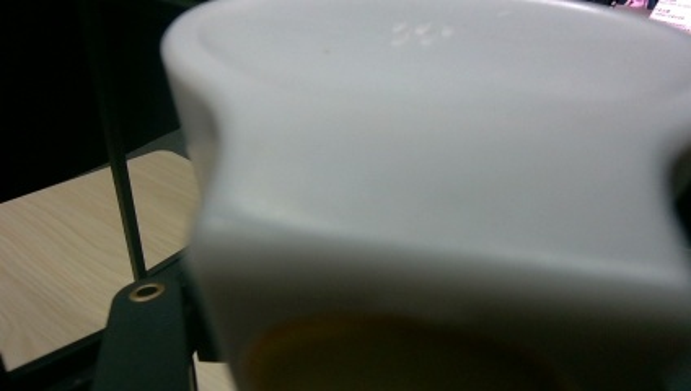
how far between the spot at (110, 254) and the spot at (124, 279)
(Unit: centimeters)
4.6 centimeters
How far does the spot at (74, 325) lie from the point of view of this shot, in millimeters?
315 millimeters
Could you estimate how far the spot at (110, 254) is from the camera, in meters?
0.391 meters
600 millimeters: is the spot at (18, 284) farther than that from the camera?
no
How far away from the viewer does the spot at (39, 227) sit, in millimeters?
408 millimeters
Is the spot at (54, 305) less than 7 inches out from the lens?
no
